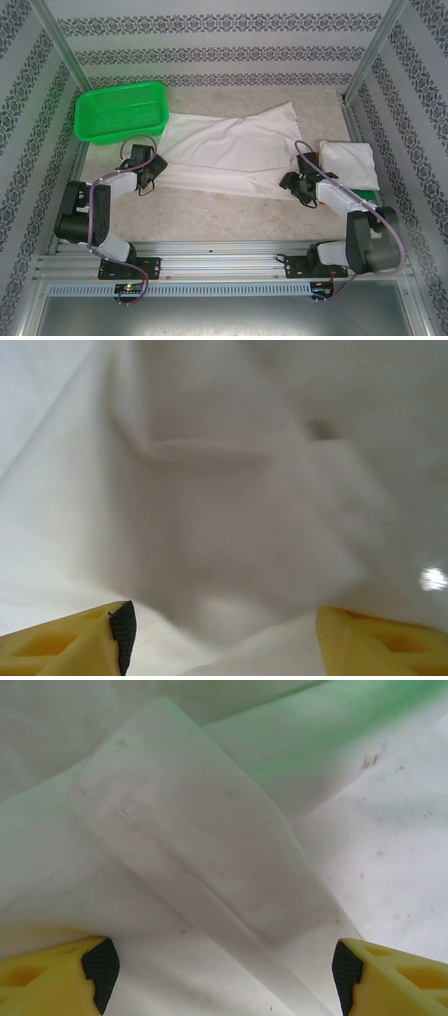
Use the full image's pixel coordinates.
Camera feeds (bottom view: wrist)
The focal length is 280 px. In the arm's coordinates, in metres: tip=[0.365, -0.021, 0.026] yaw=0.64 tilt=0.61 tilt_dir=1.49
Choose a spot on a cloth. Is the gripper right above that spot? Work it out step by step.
Cloth: at (210, 841)
Going straight down, the gripper lands at: (205, 938)
Gap right in the image ≈ 0.001 m
Gap up in the image ≈ 0.037 m
Image right, in the arm's axes = (cos(yaw), sin(yaw)) = (cos(0.64), sin(0.64)) = (0.802, 0.597)
Image up, in the arm's axes = (-sin(yaw), cos(yaw)) = (-0.597, 0.802)
Move = gap right × image right + gap up × image up = 0.001 × (0.802, 0.597) + 0.037 × (-0.597, 0.802) = (-0.021, 0.030) m
New position = tip + move = (0.365, -0.021) + (-0.021, 0.030) = (0.344, 0.009) m
Length of the move = √((-0.021)² + 0.030²) = 0.037 m
Lined up (within 0.02 m)? 0.037 ≥ 0.02, so no
